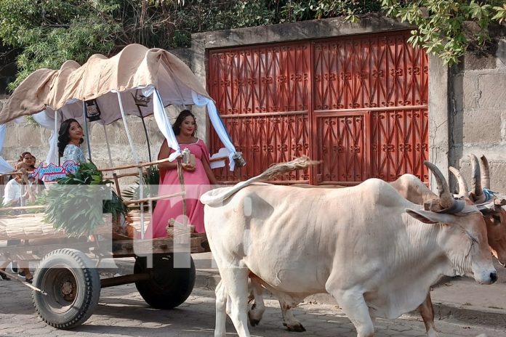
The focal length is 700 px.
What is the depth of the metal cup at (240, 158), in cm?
709.4
